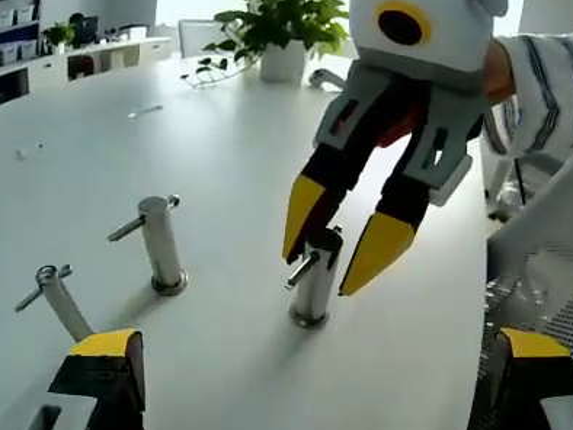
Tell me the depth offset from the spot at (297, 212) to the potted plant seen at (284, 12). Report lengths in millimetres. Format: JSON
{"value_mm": 503}

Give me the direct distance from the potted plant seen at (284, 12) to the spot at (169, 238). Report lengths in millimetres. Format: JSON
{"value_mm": 742}

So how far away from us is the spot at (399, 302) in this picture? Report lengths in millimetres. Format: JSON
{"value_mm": 208}

